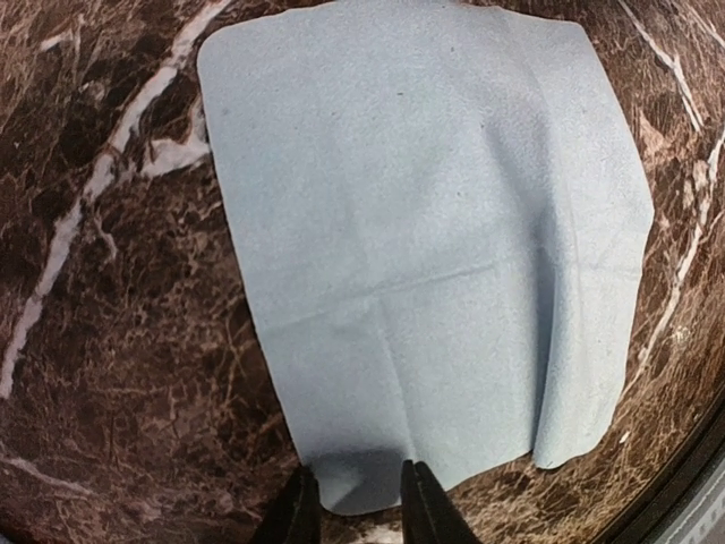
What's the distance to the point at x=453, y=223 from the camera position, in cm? 9.2 centimetres
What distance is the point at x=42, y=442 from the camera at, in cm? 8.2 centimetres
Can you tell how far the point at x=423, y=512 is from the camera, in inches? 2.7 inches
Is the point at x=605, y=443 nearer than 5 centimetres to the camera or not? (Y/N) N
